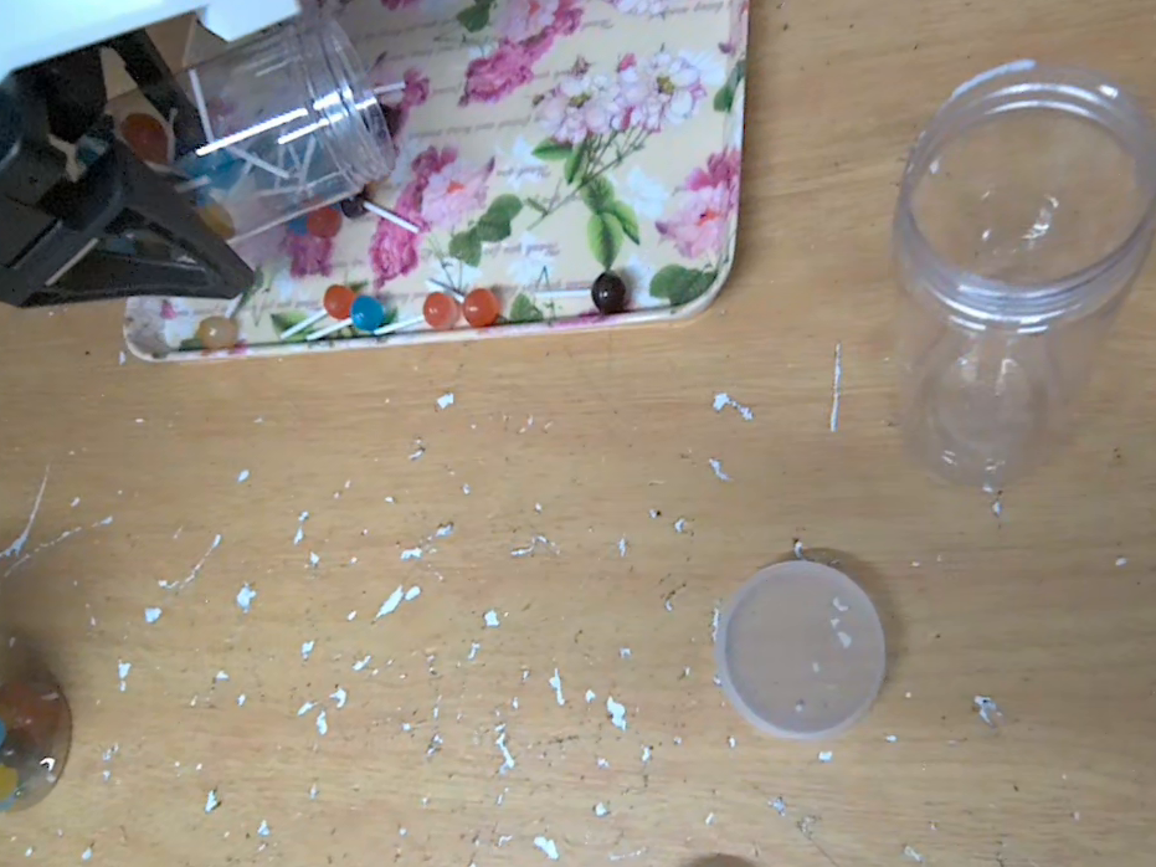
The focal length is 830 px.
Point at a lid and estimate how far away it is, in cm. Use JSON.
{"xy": [796, 631], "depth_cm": 27.5}
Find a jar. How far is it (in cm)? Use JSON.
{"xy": [1037, 165], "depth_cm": 18.2}
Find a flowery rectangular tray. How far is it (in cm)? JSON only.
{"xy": [556, 62], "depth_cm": 36.8}
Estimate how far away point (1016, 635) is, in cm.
26.3
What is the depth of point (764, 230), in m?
0.322
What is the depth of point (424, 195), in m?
0.374
